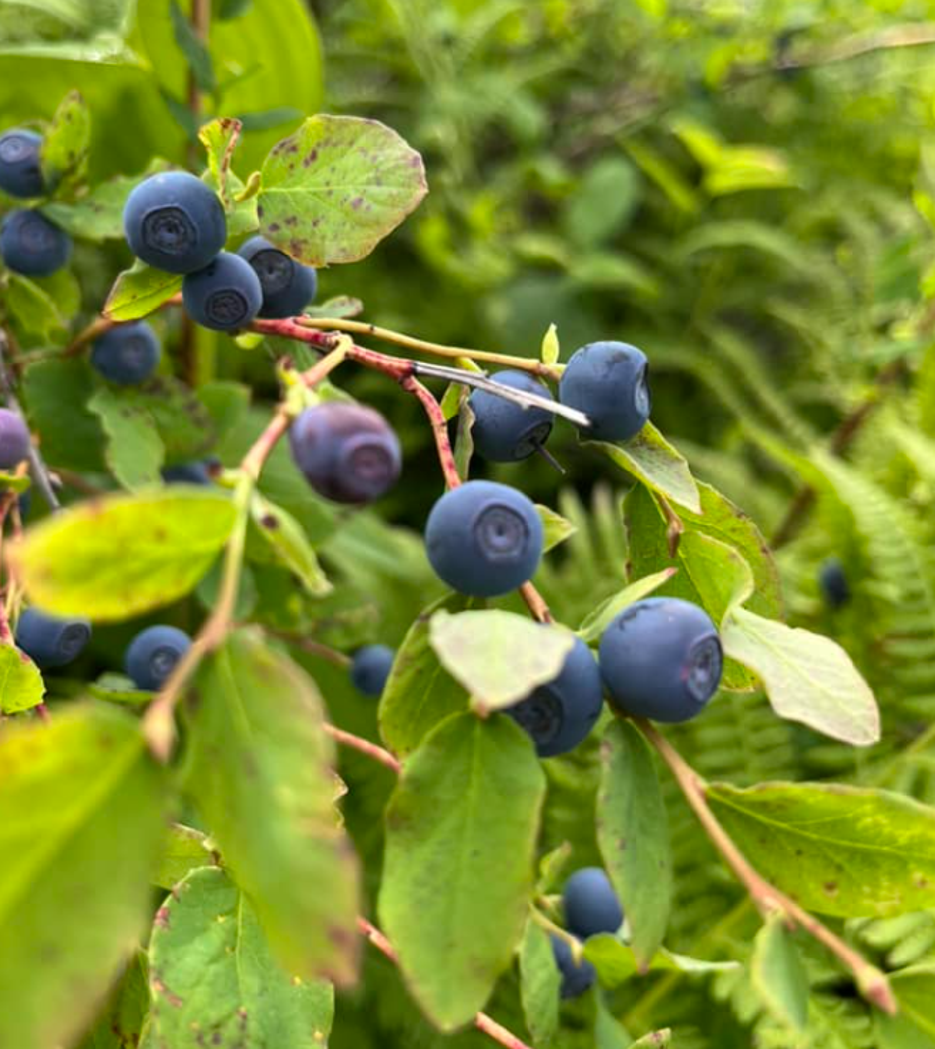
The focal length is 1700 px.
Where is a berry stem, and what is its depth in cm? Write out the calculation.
Pixel: (764, 888)
Edge pixels: (636, 718), (893, 1014)
Size in the image = sqrt((893 - 636)^2 + (1014 - 718)^2) = 392 px
True size ≈ 2.8 cm
Distance = focal length * true size / size in the image = 1700 * 2.8 / 392 = 12.1 cm
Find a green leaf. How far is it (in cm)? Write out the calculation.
Pixel: (276, 804)
Edge pixels: (231, 636), (328, 978)
Size in the image = sqrt((328 - 231)^2 + (978 - 636)^2) = 355 px
True size ≈ 2.3 cm
Distance = focal length * true size / size in the image = 1700 * 2.3 / 355 = 11.0 cm
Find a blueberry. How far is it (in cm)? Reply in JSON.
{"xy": [662, 659], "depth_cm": 12.6}
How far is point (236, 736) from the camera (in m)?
0.11
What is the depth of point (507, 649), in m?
0.11
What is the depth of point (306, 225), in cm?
15.3
